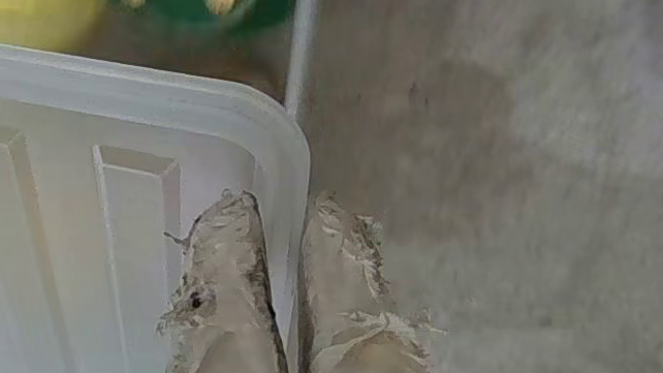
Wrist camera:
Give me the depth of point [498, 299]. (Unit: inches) 9.9 inches
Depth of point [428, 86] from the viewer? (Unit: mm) 212 millimeters
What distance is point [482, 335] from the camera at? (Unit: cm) 26.2 centimeters
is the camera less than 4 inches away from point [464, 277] no
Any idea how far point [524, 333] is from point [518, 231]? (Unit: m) 0.047 meters
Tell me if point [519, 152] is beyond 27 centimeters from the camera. no
